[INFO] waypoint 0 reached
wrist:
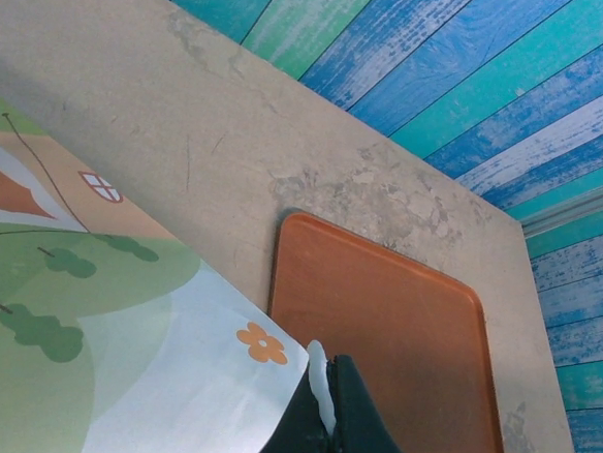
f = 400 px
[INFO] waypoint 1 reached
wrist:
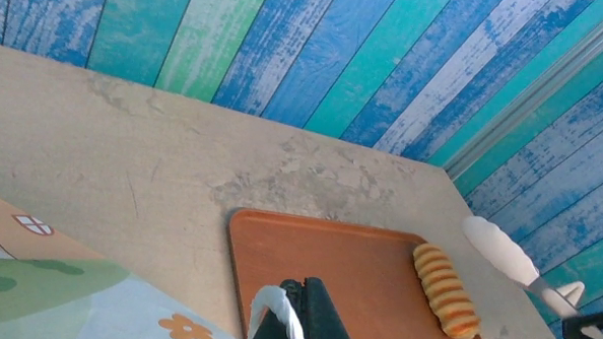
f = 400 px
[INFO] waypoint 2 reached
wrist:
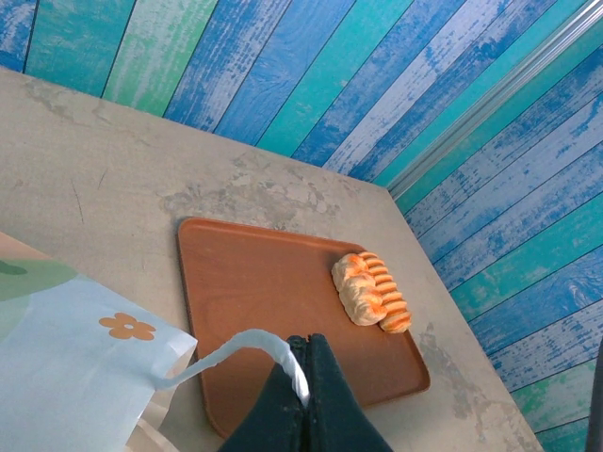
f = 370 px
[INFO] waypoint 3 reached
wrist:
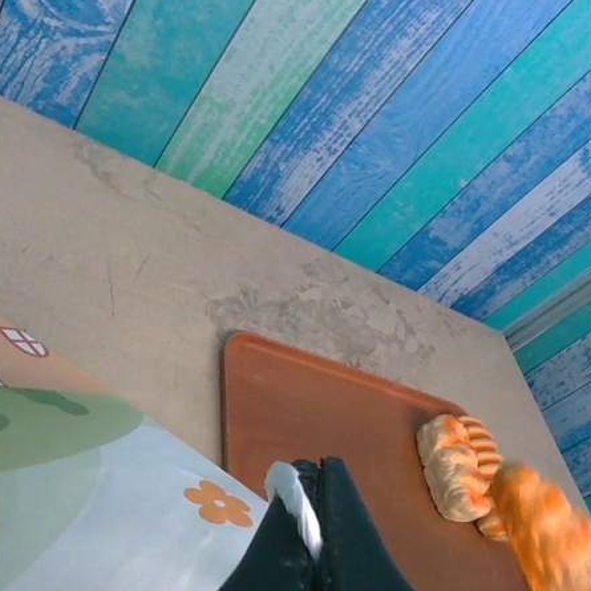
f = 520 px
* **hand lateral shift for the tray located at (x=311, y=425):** Left: 0.4cm
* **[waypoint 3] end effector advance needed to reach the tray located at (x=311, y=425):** 32.2cm
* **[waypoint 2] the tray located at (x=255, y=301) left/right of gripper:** Left
